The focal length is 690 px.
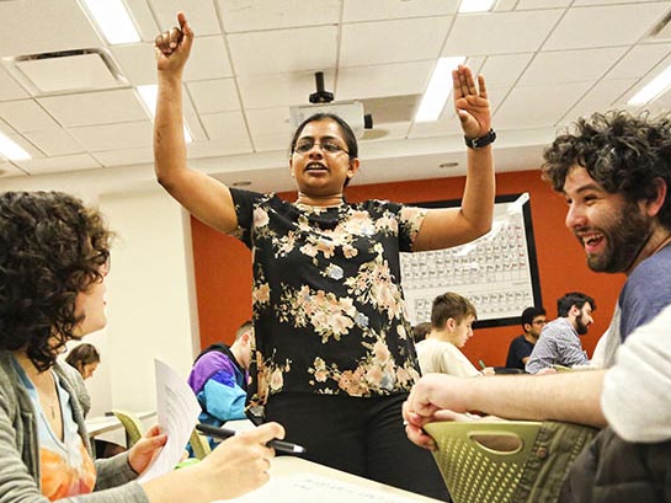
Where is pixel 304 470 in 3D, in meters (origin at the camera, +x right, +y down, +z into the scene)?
(-0.05, 0.38, 1.20)

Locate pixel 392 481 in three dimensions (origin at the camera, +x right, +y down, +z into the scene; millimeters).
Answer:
(116, 470, 1415)

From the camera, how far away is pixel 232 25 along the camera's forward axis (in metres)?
4.00

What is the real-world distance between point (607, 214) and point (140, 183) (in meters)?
5.61

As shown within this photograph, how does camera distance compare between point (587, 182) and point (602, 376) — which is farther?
point (587, 182)

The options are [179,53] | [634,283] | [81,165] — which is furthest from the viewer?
[81,165]

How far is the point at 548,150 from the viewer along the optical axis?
164cm

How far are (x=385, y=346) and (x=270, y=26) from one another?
298cm

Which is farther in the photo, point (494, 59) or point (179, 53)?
point (494, 59)

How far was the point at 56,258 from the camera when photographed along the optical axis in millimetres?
1013

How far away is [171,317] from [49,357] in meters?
5.76

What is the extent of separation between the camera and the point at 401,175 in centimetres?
709

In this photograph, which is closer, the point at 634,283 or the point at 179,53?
the point at 634,283

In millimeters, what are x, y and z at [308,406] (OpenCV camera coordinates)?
(-58, 334, 1489)

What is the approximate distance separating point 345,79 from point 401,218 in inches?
130

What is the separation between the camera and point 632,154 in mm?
1363

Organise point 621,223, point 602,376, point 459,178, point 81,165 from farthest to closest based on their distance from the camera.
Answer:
point 459,178, point 81,165, point 621,223, point 602,376

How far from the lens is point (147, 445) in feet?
4.10

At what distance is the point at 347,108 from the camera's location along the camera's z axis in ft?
15.8

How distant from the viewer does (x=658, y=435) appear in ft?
1.85

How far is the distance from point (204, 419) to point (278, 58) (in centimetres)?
235

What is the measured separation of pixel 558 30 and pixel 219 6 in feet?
7.00

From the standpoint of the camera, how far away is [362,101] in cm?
527
